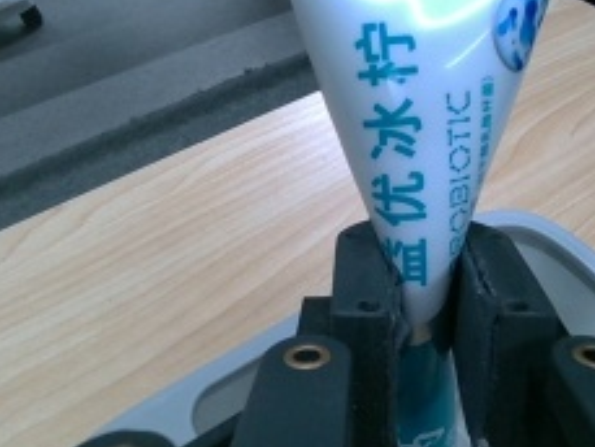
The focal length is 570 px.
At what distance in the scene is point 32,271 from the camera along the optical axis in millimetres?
311

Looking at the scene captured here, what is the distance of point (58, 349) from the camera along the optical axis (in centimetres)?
27.8

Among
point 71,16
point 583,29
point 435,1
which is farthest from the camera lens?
point 71,16

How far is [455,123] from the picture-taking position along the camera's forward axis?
7.4 centimetres

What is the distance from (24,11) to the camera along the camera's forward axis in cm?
166.1

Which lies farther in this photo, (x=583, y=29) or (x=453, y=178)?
(x=583, y=29)

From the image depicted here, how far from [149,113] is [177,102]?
7.1 centimetres

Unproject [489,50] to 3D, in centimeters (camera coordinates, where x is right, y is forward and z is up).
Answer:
(2.4, 6.9, 2.2)

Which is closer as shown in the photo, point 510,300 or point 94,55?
point 510,300

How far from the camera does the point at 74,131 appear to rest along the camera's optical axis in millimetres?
1354

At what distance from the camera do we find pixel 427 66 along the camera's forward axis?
2.74 inches

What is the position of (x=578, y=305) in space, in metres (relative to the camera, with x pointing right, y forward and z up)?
(0.079, 0.150, -0.023)

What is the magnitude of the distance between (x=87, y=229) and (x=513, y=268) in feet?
0.933

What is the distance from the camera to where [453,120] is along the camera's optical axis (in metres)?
0.073

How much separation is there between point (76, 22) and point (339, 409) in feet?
5.980

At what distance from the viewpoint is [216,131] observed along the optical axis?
1318 mm

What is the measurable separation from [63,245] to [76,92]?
1247 millimetres

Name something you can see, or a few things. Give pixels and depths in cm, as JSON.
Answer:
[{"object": "white toothpaste tube", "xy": [422, 92], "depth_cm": 7.1}]
